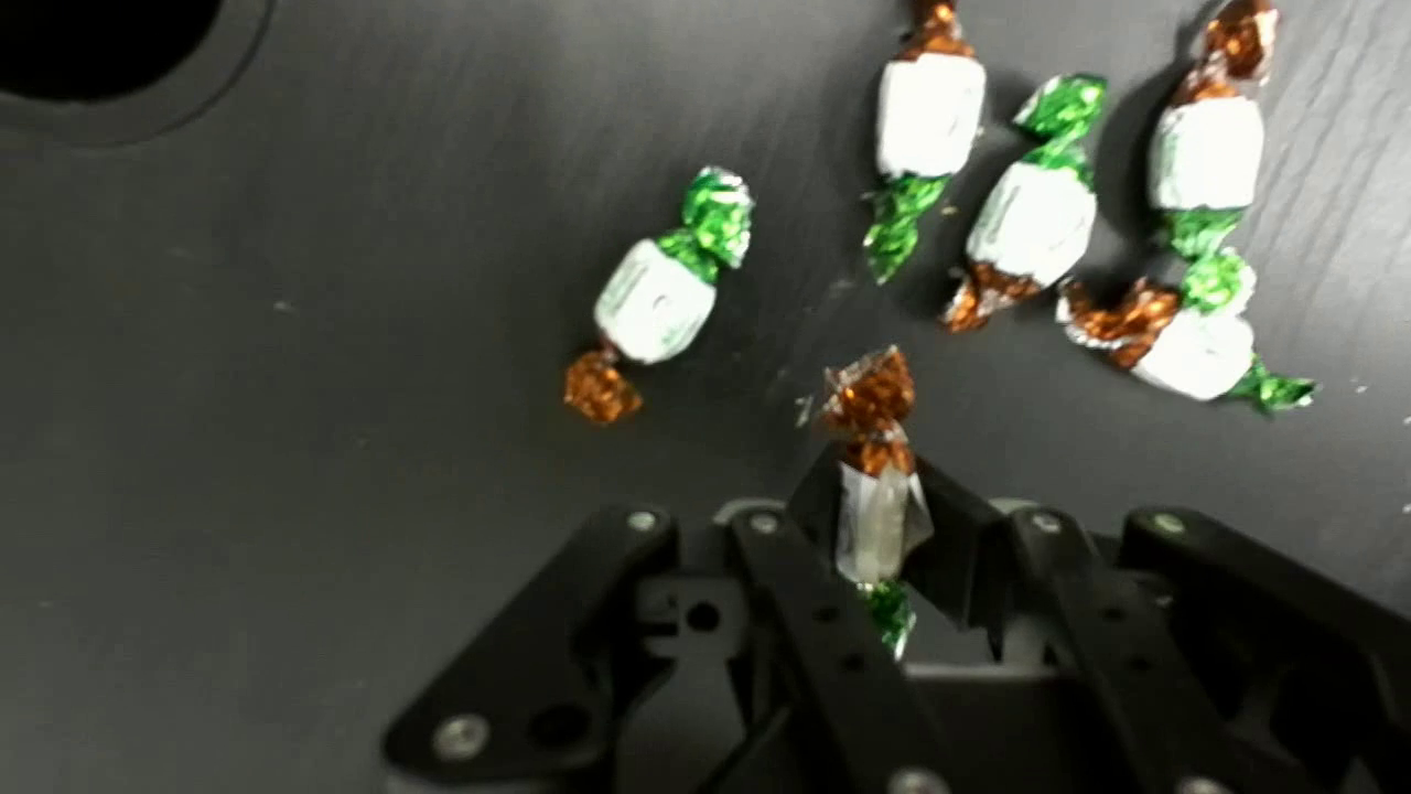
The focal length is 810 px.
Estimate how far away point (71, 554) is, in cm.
19.2
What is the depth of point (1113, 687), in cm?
8.3
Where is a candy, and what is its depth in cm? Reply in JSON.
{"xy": [658, 293], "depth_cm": 16.8}
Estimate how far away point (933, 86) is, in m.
0.15
